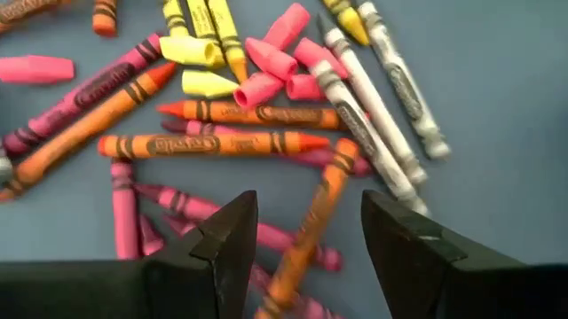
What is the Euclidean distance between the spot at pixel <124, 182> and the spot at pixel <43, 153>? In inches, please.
1.4 in
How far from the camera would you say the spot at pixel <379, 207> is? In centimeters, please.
9.0 cm
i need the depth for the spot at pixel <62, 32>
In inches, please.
5.3 in
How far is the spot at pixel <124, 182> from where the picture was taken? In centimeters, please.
12.0 cm
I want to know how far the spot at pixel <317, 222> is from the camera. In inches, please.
4.5 in
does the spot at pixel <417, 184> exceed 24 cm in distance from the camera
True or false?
false
